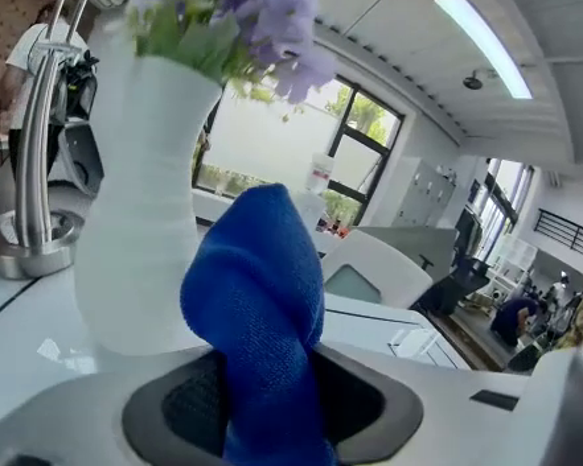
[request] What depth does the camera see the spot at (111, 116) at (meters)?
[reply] About 0.074 m.
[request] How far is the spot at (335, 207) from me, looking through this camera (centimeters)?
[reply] About 308.8 cm.
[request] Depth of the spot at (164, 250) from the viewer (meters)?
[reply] About 0.115 m.
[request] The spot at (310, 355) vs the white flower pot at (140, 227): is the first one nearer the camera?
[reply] Yes.
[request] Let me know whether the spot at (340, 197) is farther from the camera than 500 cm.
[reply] No.
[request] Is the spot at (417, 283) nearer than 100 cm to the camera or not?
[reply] Yes.
